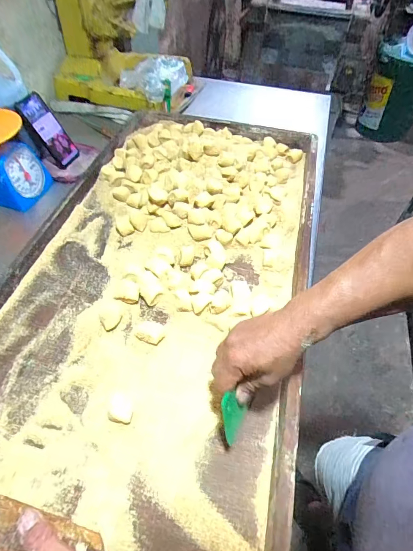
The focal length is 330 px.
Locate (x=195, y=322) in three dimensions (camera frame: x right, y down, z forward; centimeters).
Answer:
(-1.8, 7.9, 56.1)

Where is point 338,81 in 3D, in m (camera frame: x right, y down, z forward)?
(0.747, -1.096, 1.870)

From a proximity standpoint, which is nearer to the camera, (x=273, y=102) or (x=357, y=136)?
(x=273, y=102)

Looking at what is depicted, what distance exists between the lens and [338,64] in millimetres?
2079

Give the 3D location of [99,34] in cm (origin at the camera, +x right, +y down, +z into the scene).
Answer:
(-31.4, -71.1, 97.3)

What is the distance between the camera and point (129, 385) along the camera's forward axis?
0.496m

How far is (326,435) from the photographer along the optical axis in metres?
1.212

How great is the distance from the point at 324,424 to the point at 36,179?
1.236 m

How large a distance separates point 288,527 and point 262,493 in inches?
2.42

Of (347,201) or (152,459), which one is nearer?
(152,459)

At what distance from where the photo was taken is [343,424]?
4.055ft

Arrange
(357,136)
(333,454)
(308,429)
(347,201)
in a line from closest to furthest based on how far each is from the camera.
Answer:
(333,454)
(308,429)
(347,201)
(357,136)

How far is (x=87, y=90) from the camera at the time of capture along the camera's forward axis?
40.22 inches

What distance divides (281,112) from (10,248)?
1056 millimetres

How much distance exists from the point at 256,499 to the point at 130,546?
156 mm

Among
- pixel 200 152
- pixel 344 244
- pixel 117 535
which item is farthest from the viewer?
pixel 344 244

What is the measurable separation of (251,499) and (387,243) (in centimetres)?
34.8

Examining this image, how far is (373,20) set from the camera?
1842mm

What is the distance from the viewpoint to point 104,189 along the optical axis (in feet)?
2.556

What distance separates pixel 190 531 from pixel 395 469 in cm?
25.1

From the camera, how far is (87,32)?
3.241ft

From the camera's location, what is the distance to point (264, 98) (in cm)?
124.4

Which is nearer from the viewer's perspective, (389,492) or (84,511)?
(389,492)
